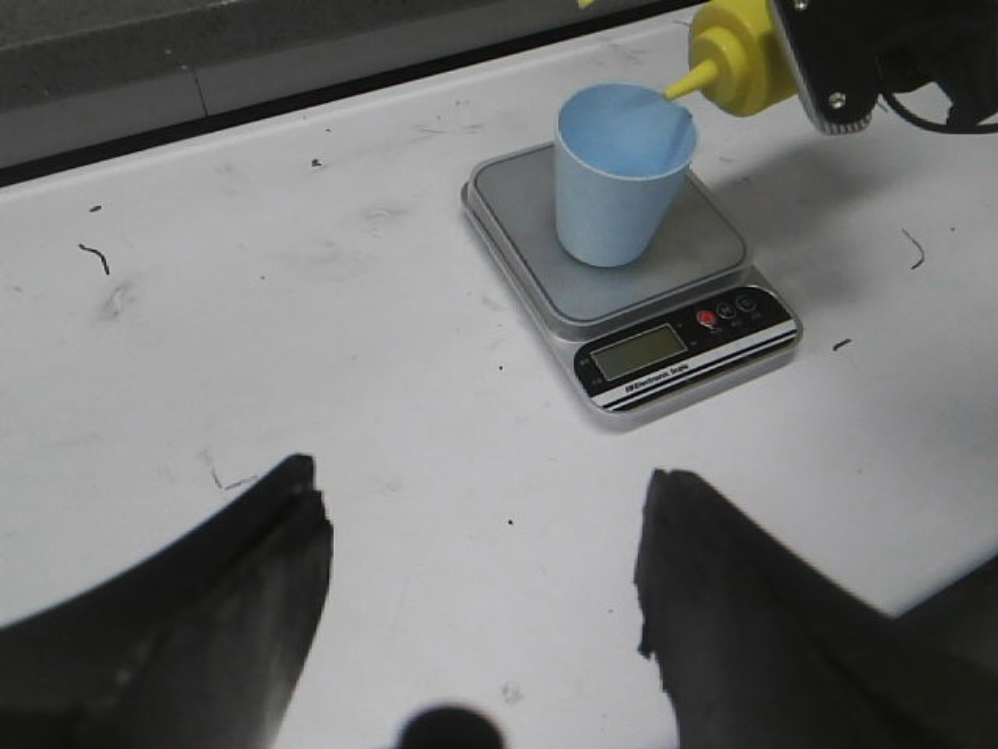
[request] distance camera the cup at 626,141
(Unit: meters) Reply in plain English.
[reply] The camera sees the cup at 626,141 at a depth of 0.444 m.
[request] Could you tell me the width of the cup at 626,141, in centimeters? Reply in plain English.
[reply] A grasp on the cup at 626,141 requires a jaw opening of about 6.8 cm.
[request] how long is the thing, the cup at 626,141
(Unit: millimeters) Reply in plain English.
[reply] The span of the cup at 626,141 along its longest direction is 99 mm.
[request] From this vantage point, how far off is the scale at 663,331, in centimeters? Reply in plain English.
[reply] Looking through the camera, the scale at 663,331 is about 44.9 cm away.
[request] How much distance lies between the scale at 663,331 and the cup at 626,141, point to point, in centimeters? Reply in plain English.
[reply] The straight-line distance between the scale at 663,331 and the cup at 626,141 is 11.3 cm.
